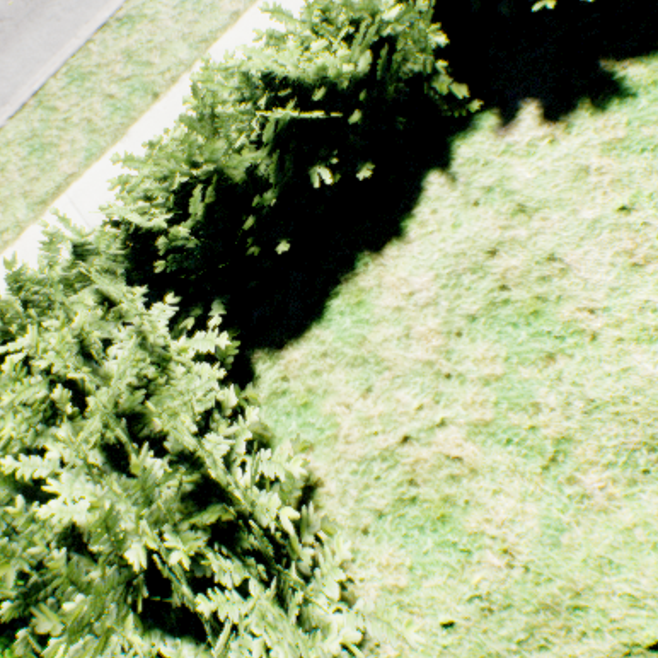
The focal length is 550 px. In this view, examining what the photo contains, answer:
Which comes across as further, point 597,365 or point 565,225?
point 565,225

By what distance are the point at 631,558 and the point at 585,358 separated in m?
1.16

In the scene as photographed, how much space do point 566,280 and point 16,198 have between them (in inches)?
232

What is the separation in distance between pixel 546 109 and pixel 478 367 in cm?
215

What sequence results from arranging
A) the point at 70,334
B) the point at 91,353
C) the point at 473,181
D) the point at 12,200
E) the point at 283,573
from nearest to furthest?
the point at 283,573 < the point at 70,334 < the point at 91,353 < the point at 473,181 < the point at 12,200

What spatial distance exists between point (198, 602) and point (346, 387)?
1.80 meters

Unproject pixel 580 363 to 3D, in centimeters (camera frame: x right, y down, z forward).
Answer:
(160, 20, 386)

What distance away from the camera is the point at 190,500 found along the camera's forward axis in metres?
3.49

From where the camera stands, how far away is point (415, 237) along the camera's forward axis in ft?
14.6

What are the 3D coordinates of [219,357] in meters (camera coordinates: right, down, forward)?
(-0.89, 0.21, 4.28)

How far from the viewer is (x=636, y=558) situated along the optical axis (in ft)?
11.5

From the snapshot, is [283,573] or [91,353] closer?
[283,573]

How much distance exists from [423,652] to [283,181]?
3.28 metres

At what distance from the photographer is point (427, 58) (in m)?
4.28

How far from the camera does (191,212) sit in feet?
13.2

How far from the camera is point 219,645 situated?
2.80 metres

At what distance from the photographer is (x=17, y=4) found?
25.1ft

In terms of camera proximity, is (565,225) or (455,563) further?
(565,225)

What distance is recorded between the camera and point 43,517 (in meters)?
3.09

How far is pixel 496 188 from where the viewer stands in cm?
438

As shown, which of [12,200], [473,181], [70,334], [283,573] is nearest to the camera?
[283,573]

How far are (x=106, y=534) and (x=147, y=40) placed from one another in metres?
5.71

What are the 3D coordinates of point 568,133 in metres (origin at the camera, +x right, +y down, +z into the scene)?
(1.80, -1.52, 4.33)
